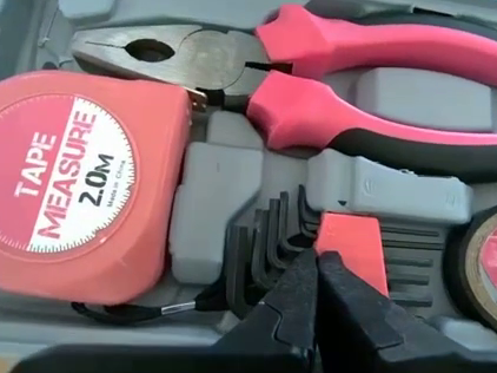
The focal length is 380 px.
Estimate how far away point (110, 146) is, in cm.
10.6
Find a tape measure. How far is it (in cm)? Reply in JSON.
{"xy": [58, 169], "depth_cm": 10.2}
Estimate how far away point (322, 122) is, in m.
0.120
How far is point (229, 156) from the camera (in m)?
0.117
